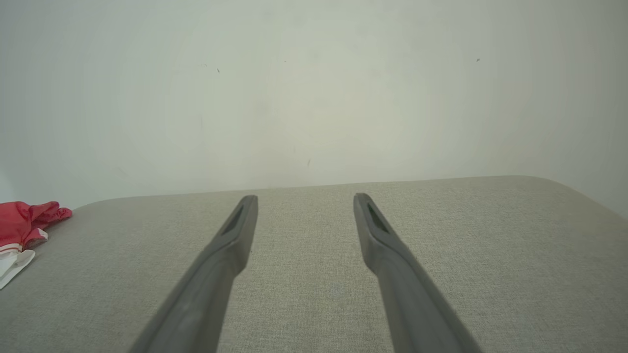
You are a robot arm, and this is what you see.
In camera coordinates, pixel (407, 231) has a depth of 31 centimetres.
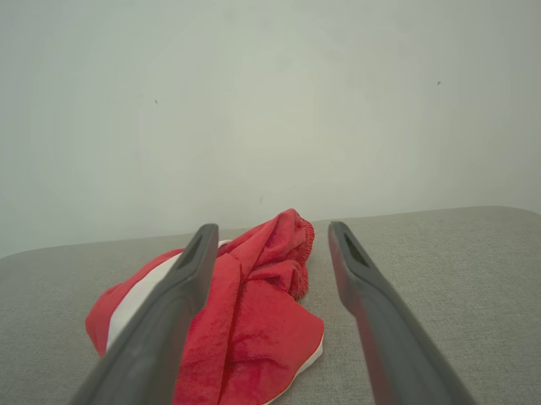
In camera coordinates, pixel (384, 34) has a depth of 52 centimetres.
